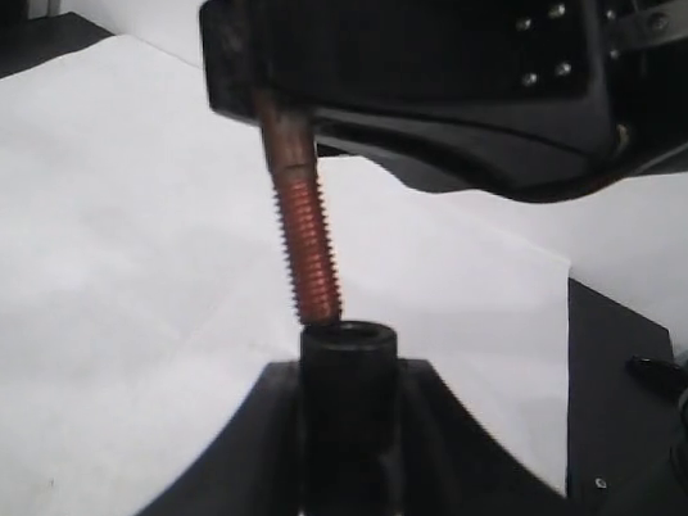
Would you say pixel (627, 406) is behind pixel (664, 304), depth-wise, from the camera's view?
No

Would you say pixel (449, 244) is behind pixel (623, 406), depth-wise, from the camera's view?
Yes

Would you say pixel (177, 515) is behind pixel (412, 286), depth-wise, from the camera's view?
No

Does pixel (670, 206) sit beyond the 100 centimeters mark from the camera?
No

